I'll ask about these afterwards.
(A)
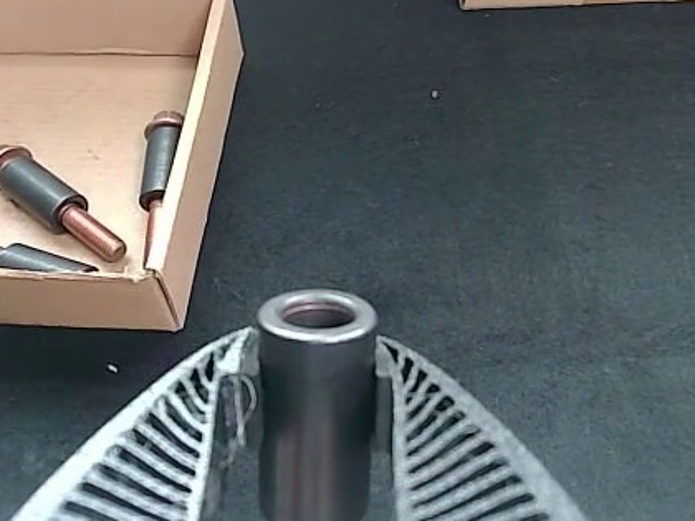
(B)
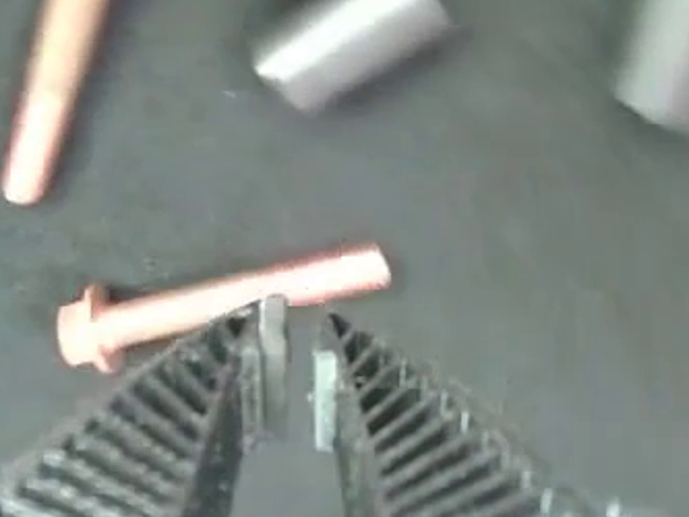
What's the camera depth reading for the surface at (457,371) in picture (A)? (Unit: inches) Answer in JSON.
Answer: {"result_in": 10.7}
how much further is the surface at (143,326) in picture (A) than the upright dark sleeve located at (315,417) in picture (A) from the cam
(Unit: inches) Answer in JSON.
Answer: {"result_in": 6.3}
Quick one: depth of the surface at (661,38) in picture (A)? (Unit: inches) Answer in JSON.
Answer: {"result_in": 14.3}
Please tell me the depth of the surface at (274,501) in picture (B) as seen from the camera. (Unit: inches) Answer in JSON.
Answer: {"result_in": 10.0}
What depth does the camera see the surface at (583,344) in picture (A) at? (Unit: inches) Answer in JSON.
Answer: {"result_in": 10.9}
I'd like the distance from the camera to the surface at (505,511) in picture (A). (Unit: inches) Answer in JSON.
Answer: {"result_in": 3.6}
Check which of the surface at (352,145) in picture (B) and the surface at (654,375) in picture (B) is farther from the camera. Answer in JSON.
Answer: {"result": "surface at (654,375) in picture (B)"}
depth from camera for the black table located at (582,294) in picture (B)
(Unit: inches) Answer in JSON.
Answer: {"result_in": 8.6}
